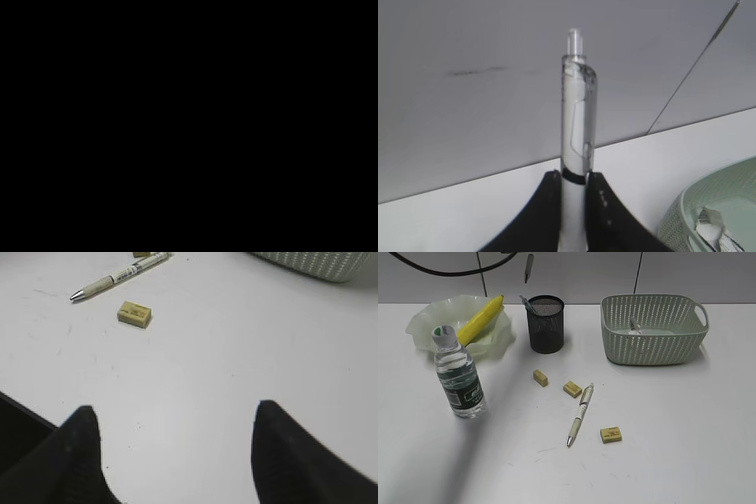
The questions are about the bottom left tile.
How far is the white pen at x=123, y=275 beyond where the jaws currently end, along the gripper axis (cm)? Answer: 37.9 cm
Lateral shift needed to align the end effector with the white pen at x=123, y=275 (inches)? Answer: left by 2.3 in
